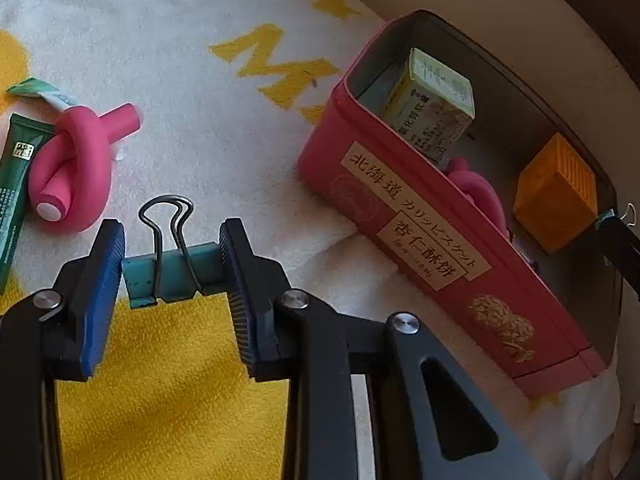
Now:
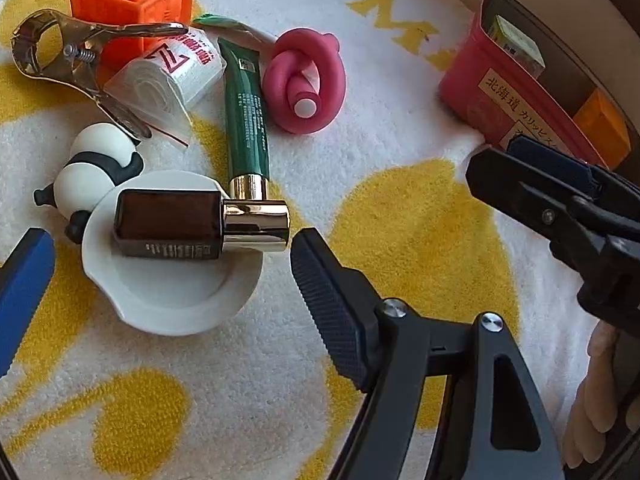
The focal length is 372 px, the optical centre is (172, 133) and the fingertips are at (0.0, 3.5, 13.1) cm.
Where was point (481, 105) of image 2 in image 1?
[348, 187]
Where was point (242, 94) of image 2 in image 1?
out of view
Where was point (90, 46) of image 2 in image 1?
out of view
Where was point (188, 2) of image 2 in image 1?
out of view
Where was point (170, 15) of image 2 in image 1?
out of view
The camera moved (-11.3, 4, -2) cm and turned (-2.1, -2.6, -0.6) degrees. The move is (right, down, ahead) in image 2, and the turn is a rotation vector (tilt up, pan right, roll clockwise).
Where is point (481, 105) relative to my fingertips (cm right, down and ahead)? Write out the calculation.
In image 1: (348, 187)
Lens distortion: too large to triangulate
Depth by eye ≈ 18.4 cm
Right of the camera ≈ 20.7 cm
Down from the camera ≈ -1.9 cm
Offset = (right, down, depth) − fingertips = (20.7, -1.9, 18.4) − (0.0, 3.5, 13.1) = (20.7, -5.4, 5.3) cm
Between the fingers? no
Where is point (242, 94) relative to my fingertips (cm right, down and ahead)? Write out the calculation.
In image 1: out of view, so can't triangulate
Depth by eye ≈ 19.1 cm
Right of the camera = (x − centre x) × depth ÷ focal length = (242 − 172) × 19.1 ÷ 372 = 3.6 cm
Down from the camera = (y − centre y) × depth ÷ focal length = (94 − 133) × 19.1 ÷ 372 = -2.0 cm
Offset = (right, down, depth) − fingertips = (3.6, -2.0, 19.1) − (0.0, 3.5, 13.1) = (3.6, -5.5, 6.0) cm
Between the fingers? no
